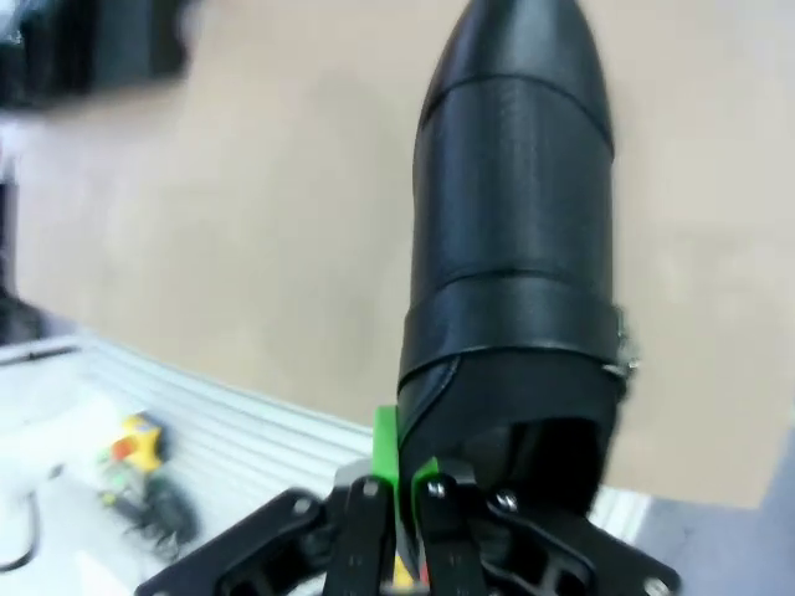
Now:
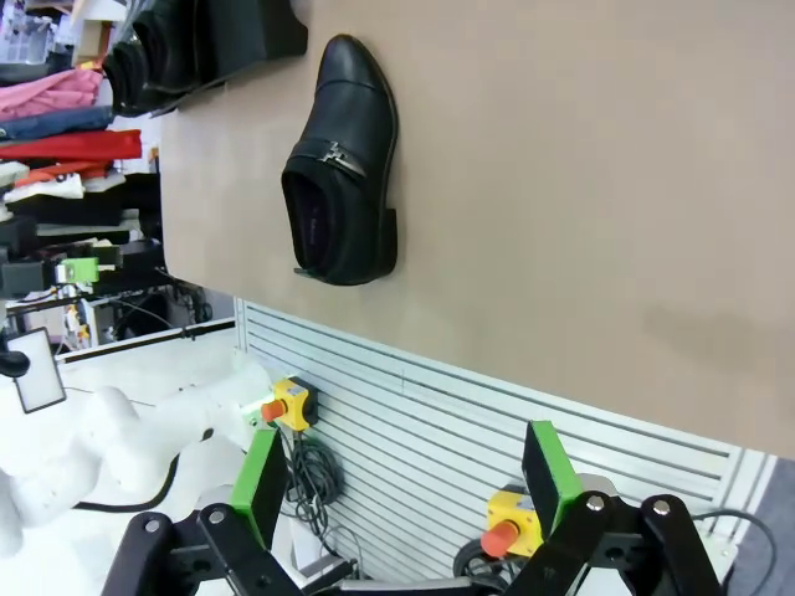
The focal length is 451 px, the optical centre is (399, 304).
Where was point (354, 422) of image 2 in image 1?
[209, 463]
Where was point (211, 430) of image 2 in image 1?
[60, 467]
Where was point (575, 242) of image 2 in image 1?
hidden
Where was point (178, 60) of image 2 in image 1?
[58, 68]
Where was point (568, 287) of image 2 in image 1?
hidden
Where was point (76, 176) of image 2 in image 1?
out of view
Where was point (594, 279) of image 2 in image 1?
hidden
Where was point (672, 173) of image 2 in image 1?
hidden
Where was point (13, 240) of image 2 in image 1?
out of view
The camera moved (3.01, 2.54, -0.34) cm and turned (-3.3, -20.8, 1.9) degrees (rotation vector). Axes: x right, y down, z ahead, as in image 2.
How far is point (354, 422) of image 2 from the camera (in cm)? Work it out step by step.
Same point in image 1: (209, 463)
Lens distortion: too large to triangulate
Depth by eye: about 79.4 cm
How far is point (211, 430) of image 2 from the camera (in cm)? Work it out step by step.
Same point in image 1: (60, 467)
Lens distortion: too large to triangulate
Depth by eye: about 83.6 cm
